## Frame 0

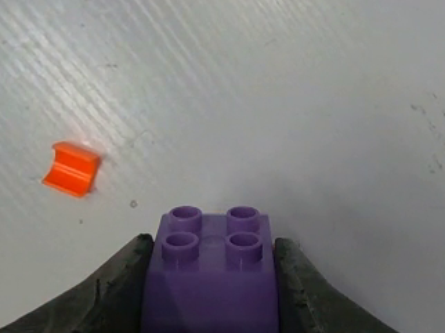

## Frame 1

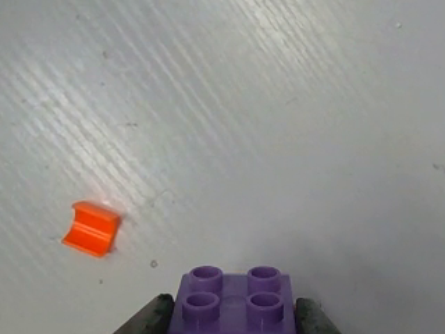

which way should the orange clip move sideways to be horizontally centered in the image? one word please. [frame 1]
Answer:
right
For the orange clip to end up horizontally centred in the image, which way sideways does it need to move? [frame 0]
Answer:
right
